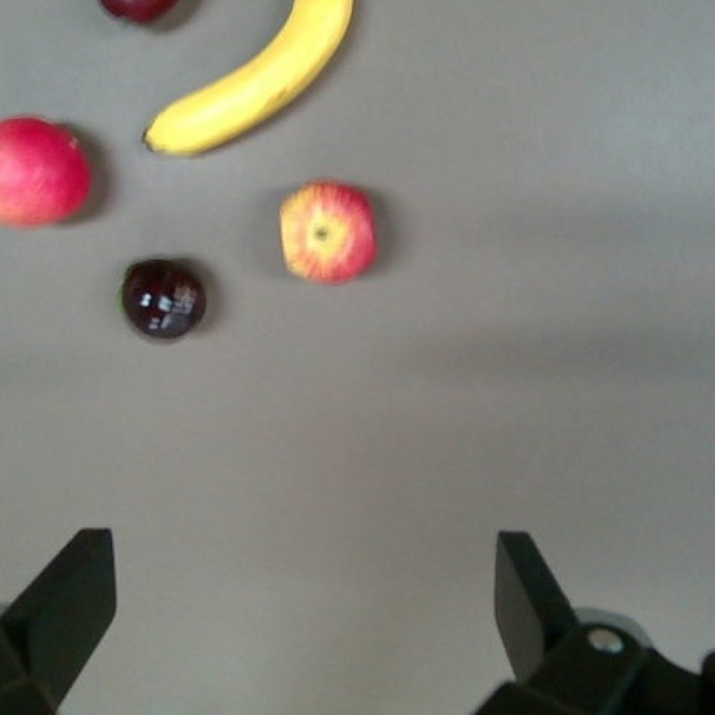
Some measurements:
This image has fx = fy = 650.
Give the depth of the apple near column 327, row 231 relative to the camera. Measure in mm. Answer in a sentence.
The apple near column 327, row 231 appears at a camera distance of 424 mm.
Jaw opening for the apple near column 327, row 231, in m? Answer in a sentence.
The width of the apple near column 327, row 231 is 0.063 m.
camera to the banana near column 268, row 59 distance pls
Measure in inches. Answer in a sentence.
The z-distance from the camera to the banana near column 268, row 59 is 16.8 in.
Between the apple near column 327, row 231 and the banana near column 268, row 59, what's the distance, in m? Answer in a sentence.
The banana near column 268, row 59 lies at a distance from the apple near column 327, row 231 of about 0.121 m.
